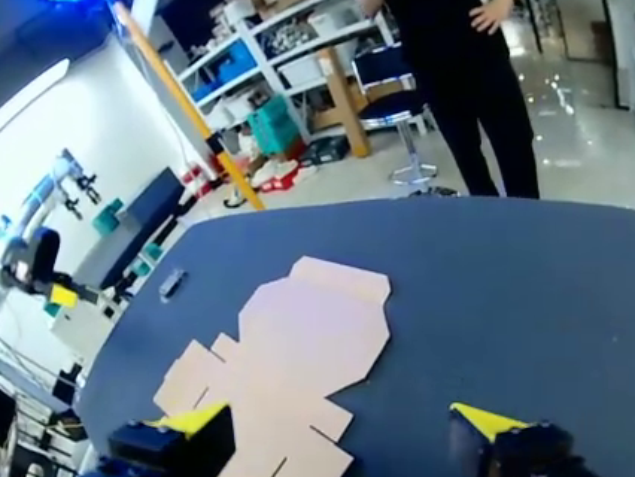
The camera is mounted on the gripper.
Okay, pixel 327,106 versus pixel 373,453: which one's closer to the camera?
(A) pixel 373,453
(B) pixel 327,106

A

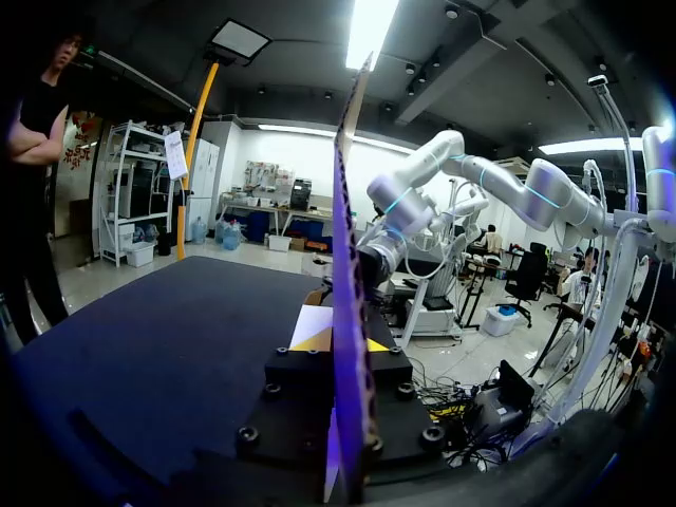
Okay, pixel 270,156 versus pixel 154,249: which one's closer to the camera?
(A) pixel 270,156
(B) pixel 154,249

B

